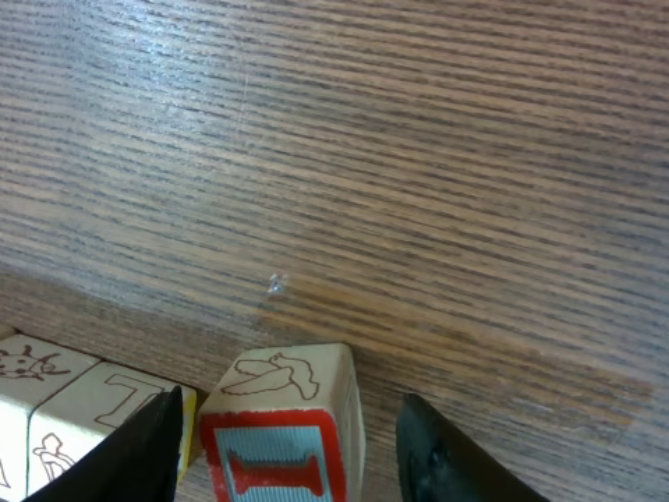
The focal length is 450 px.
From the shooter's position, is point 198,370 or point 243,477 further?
point 198,370

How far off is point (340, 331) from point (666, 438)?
0.08 meters

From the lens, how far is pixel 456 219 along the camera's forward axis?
104 millimetres

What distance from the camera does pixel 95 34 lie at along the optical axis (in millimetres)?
105

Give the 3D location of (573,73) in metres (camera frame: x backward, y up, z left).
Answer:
(-0.095, 0.036, -0.047)

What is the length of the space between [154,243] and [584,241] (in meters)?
0.10

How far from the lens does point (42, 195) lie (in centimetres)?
11.7

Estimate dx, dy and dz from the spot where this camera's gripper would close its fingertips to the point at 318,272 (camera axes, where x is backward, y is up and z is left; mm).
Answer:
(-17, 29, -6)

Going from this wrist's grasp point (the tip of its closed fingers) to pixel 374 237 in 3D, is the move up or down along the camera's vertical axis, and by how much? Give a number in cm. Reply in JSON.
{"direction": "up", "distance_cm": 3.8}

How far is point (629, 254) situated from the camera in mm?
101

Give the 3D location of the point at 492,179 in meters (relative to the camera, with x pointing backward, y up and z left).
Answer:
(-0.101, 0.015, -0.034)

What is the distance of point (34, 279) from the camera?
12.3 centimetres

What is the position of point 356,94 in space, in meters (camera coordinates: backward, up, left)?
(-0.101, 0.035, -0.005)

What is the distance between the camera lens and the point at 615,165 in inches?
3.83

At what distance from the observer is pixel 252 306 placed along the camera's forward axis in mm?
115

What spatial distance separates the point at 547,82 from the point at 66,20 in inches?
4.43

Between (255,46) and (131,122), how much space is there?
37 mm

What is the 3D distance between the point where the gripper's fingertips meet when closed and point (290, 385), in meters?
0.006

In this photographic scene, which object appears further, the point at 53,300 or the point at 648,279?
the point at 53,300

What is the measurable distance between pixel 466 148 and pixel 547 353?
1.97 inches

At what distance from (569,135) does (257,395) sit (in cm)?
8.4

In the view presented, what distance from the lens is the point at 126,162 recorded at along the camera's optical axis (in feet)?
0.37

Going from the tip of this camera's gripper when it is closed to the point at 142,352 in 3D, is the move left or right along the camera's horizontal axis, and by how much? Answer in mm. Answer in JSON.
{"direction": "left", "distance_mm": 45}

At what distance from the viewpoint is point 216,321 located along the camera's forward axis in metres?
0.12

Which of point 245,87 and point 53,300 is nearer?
point 245,87
